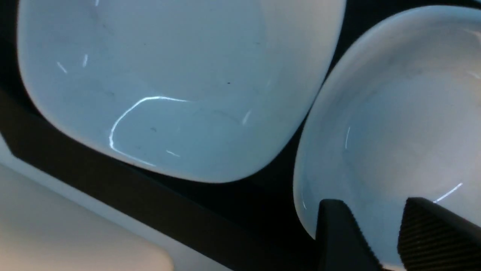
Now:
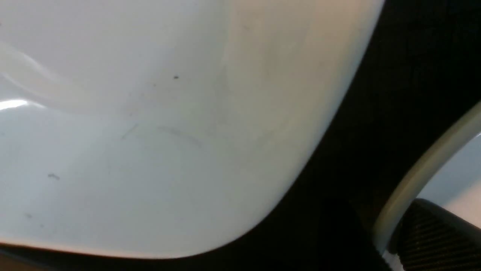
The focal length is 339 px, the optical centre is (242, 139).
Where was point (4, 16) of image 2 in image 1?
[156, 42]
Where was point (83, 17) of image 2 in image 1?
[194, 41]
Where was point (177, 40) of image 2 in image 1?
[240, 50]
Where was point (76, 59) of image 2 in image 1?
[188, 63]
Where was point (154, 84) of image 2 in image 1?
[227, 75]
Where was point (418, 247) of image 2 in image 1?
on the gripper
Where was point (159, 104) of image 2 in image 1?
[229, 87]
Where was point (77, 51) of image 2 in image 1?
[189, 59]
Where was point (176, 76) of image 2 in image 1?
[238, 70]
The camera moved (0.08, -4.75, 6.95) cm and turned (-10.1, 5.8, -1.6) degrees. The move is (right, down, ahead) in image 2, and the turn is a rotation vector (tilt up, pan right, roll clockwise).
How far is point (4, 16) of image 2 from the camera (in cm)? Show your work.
Match in image 1: (156, 42)
Lens distortion: small
Without the rotation = (156, 42) rotated by (10.1, -5.8, 1.6) degrees = (114, -35)
Parallax in x = 114 - 4 = 110 px
Pixels from centre = 114 - 242 = -128 px
Depth = (focal length · move right - pixels from centre · move ahead) / parallax = (339 · 0.08 - (-128) · 6.95) / 110 = (27.12 - (-889.6)) / 110 = 916.72 / 110 = 8.3 cm
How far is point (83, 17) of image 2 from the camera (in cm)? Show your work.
Match in image 1: (194, 41)
Lens distortion: small
Without the rotation = (194, 41) rotated by (10.1, -5.8, 1.6) degrees = (157, -33)
Parallax in x = 157 - 83 = 74 px
Pixels from centre = 157 - 242 = -85 px
Depth = (focal length · move right - pixels from centre · move ahead) / parallax = (339 · 0.08 - (-85) · 6.95) / 74 = (27.12 - (-590.75)) / 74 = 617.87 / 74 = 8.3 cm
